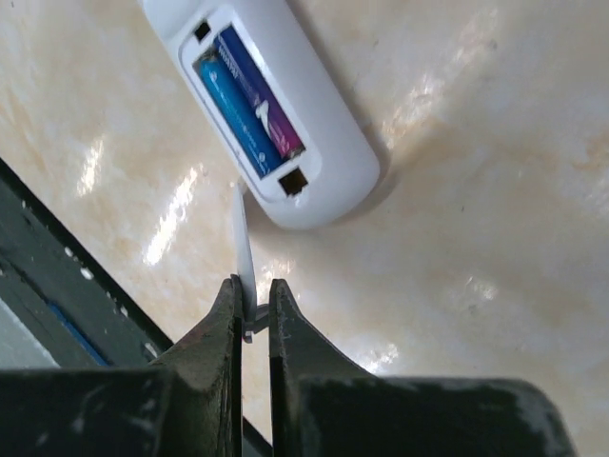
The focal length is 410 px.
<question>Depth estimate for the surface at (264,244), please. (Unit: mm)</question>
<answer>177 mm.</answer>
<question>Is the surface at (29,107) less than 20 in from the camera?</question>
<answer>Yes.</answer>
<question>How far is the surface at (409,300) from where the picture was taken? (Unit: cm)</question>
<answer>15.6 cm.</answer>
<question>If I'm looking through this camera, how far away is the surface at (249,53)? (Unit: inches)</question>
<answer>4.9 in.</answer>
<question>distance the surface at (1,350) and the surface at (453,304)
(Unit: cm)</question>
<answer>39.7 cm.</answer>
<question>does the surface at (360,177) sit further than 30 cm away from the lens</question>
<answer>No.</answer>
